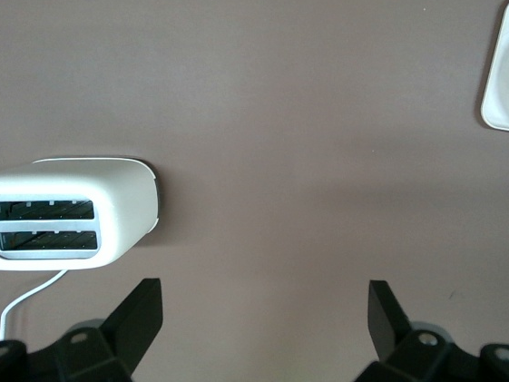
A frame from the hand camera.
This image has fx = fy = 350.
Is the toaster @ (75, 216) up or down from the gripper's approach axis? down
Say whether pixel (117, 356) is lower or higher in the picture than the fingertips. lower
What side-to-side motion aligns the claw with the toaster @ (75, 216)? left: 271mm
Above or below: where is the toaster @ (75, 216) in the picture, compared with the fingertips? above
